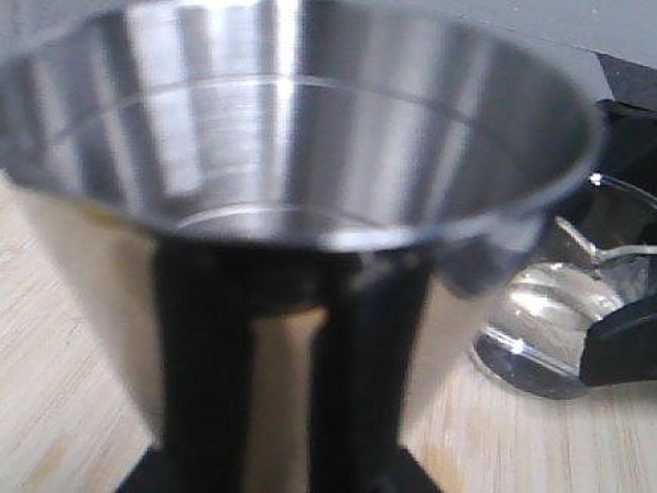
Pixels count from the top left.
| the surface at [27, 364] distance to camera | 20 centimeters |
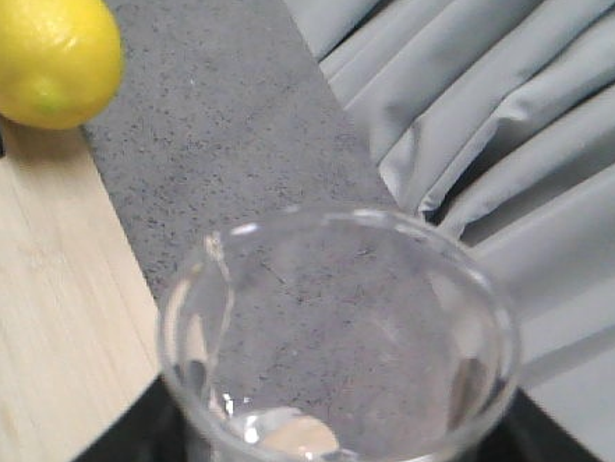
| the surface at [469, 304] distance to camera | 10 centimeters |
